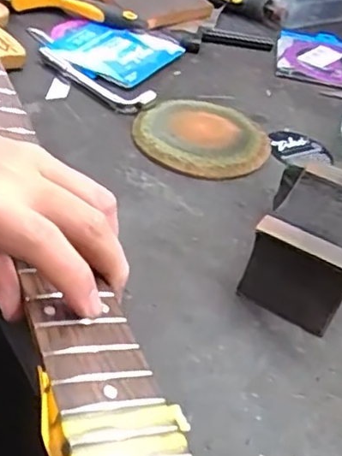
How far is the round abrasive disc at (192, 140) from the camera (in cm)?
53.0
